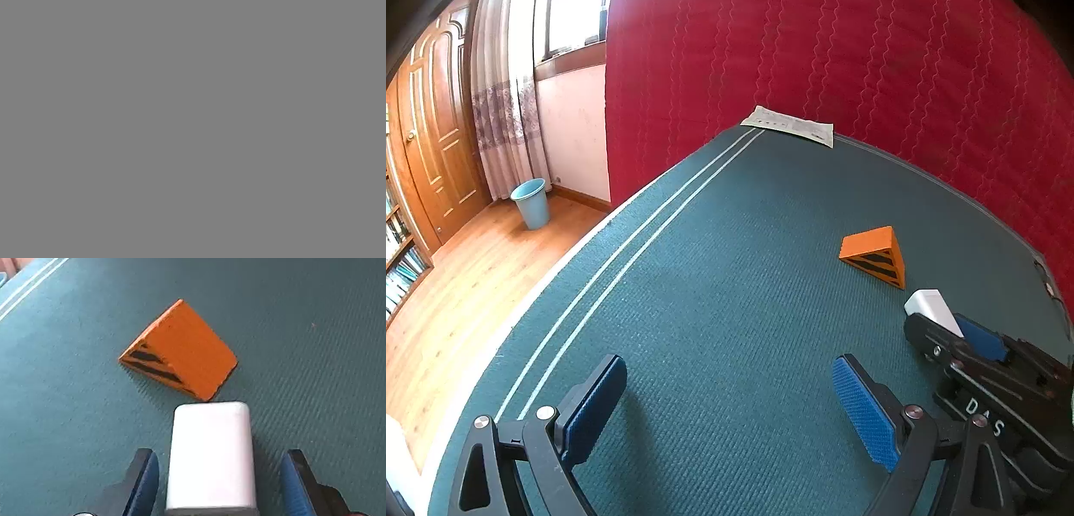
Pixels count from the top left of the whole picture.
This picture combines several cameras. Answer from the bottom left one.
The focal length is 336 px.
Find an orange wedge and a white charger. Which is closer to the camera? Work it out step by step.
Orange wedge: at (181, 350), depth ≈ 15.4 cm
White charger: at (214, 461), depth ≈ 11.1 cm
Depths: 11.1 < 15.4
Answer: white charger
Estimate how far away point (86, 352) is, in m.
0.186
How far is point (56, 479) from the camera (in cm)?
13.4
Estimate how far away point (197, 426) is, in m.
0.121
